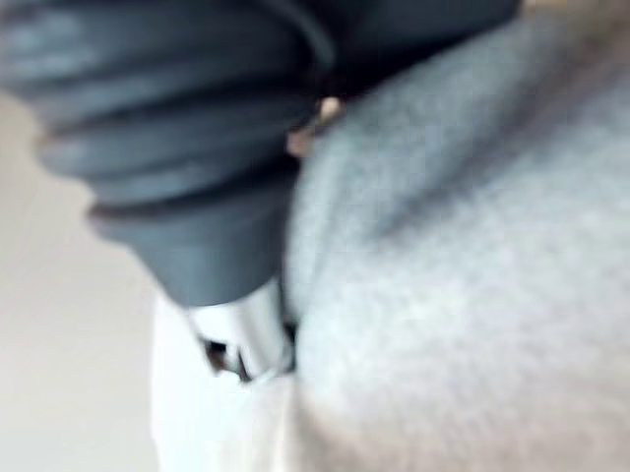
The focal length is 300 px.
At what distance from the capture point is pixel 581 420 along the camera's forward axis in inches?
4.41

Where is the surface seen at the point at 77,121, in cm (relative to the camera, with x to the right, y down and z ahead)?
(-7.6, -4.2, 9.8)

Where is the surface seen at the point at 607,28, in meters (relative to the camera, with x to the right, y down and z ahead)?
(0.099, -0.073, 0.093)

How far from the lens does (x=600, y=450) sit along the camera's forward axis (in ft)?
0.328

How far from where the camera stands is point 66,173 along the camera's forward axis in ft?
0.328

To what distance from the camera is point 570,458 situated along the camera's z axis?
10.6 centimetres

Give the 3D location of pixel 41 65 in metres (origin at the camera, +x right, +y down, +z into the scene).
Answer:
(-0.083, -0.057, 0.091)

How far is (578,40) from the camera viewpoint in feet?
0.306

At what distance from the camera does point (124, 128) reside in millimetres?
94

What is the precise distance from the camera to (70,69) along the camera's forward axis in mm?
86

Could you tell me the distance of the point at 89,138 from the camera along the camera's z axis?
3.72 inches

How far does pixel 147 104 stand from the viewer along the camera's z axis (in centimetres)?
9.2
